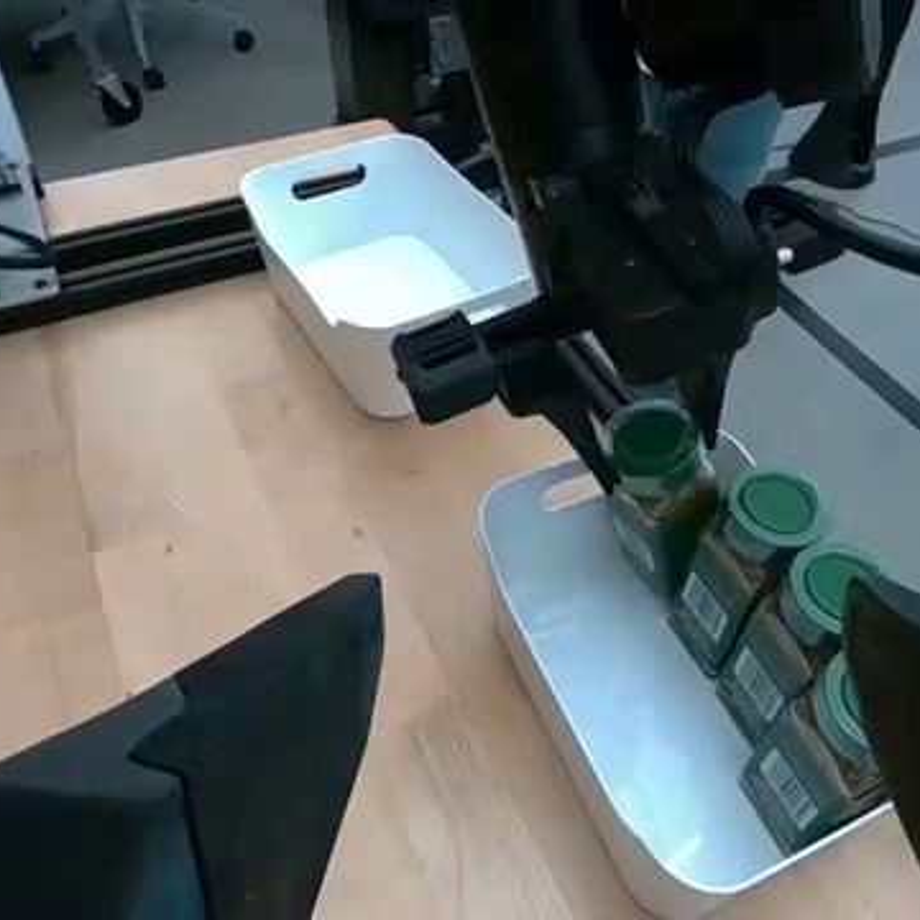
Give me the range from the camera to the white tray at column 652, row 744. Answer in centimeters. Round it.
39 cm
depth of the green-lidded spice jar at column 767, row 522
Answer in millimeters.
342 mm
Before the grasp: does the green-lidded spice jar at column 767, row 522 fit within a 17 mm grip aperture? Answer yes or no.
no
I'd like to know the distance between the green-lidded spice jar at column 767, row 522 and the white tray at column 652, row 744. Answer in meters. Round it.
0.12 m
